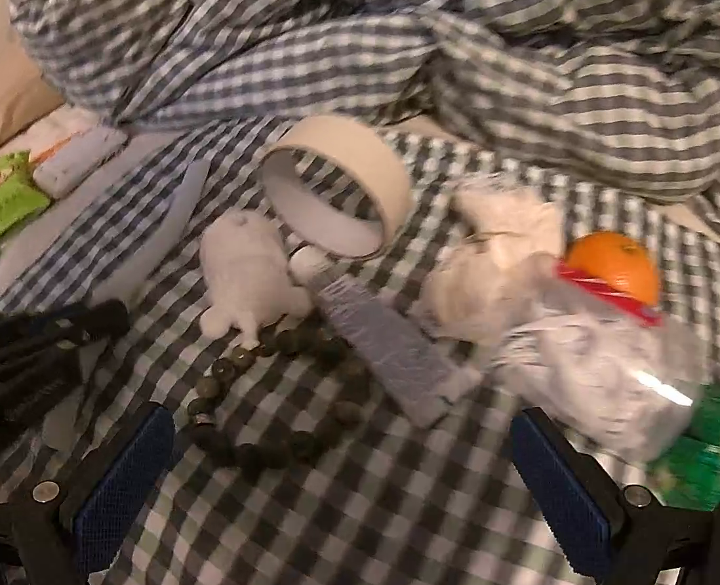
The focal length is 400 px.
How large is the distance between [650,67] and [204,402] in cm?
35.3

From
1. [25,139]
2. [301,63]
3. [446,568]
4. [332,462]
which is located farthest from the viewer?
[25,139]

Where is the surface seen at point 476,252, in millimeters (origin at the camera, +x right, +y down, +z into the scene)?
(59, -20, 198)

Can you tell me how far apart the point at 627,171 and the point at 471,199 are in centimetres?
13.4

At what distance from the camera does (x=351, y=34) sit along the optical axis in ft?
0.882

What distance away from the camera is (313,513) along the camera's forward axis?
0.468 feet

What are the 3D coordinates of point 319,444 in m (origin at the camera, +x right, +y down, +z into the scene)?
(-0.017, 0.064, 0.161)

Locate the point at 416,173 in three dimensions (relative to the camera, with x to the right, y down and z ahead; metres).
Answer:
(0.040, -0.084, 0.277)

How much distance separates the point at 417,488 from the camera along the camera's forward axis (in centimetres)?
14.8

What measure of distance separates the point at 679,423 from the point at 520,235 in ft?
0.381

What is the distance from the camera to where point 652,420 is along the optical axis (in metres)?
0.130

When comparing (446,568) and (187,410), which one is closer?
(446,568)

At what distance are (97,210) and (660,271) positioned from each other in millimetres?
407

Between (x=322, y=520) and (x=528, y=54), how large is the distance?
12.55 inches

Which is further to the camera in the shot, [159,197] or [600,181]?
[159,197]

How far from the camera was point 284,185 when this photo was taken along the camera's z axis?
0.236m

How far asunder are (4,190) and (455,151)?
1.338 ft

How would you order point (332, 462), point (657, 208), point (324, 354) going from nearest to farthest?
point (332, 462), point (324, 354), point (657, 208)

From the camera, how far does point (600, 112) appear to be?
224 millimetres

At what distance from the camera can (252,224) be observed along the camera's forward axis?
0.693ft

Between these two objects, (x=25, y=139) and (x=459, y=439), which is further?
(x=25, y=139)

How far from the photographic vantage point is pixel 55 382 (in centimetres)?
11.6

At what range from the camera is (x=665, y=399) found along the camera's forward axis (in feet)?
0.413
